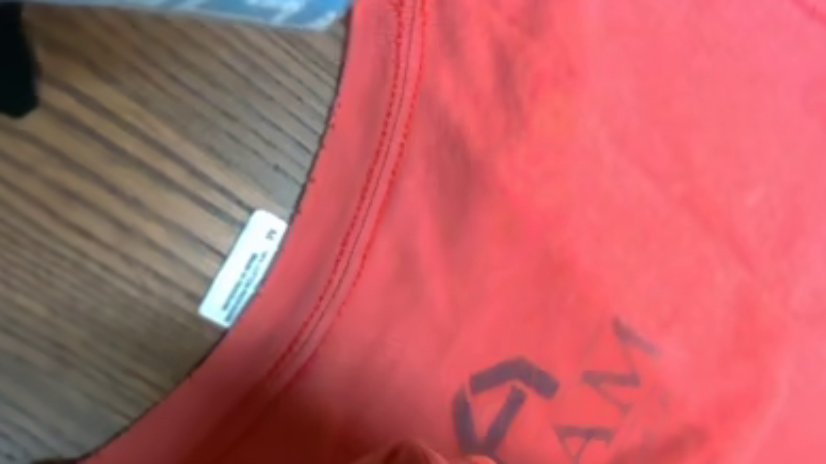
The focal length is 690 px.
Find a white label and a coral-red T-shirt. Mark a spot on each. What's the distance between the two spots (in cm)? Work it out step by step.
White label: pixel (241, 273), depth: about 18.5 cm
Coral-red T-shirt: pixel (682, 267), depth: about 22.9 cm
Gap in the image plane: about 13.5 cm
Depth gap = 22.9 - 18.5 = 4.4 cm
Total distance = sqrt(gap in the image plane^2 + depth gap^2) = sqrt(13.5^2 + 4.4^2) = 14.2 cm
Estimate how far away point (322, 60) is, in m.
0.186
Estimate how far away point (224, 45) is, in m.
0.178
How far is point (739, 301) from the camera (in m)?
0.238
